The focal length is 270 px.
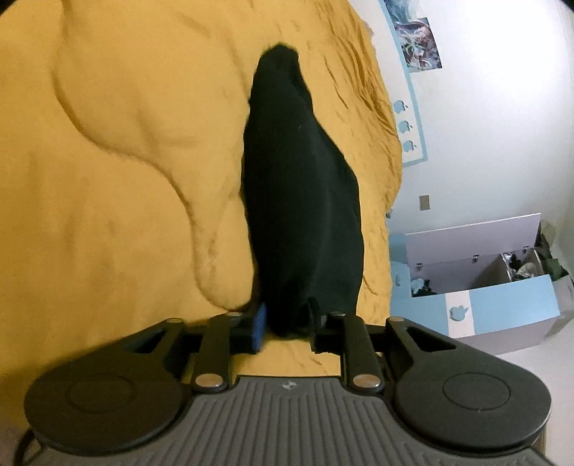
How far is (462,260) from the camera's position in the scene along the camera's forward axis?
2.043 m

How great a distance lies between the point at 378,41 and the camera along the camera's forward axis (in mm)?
1473

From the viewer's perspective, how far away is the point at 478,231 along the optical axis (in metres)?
1.822

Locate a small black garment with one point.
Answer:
(301,201)

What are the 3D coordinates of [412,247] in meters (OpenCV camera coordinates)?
(1.059, 0.075, 2.140)

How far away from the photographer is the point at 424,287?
2180 mm

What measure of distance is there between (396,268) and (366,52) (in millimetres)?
1782

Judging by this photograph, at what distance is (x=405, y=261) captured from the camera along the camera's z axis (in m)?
2.300

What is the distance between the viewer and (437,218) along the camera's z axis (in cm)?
232.5

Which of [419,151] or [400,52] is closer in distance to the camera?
[400,52]

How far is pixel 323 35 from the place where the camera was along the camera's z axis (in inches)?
37.45

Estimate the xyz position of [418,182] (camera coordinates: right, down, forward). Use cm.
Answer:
(115.2, -50.2, 215.5)

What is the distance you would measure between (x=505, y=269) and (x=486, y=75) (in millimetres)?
1611

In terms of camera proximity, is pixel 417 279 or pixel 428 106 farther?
pixel 417 279

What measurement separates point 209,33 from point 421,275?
255.8 centimetres

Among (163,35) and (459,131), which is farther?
(459,131)

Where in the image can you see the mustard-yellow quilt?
(118, 179)

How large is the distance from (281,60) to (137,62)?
0.276 meters

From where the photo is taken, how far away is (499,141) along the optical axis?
163.8cm
